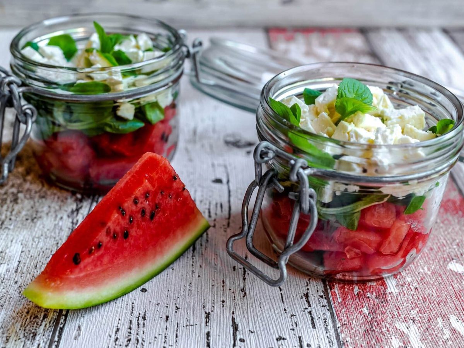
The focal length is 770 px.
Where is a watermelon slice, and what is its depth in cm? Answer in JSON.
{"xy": [122, 239], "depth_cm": 40.2}
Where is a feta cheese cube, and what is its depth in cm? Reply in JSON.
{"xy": [406, 117], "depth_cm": 40.5}
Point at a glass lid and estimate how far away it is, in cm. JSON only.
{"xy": [234, 71], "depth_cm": 56.2}
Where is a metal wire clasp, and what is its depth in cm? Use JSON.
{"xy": [299, 207], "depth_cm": 37.3}
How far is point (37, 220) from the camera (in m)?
0.46
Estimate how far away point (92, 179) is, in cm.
47.4
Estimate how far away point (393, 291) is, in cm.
40.9
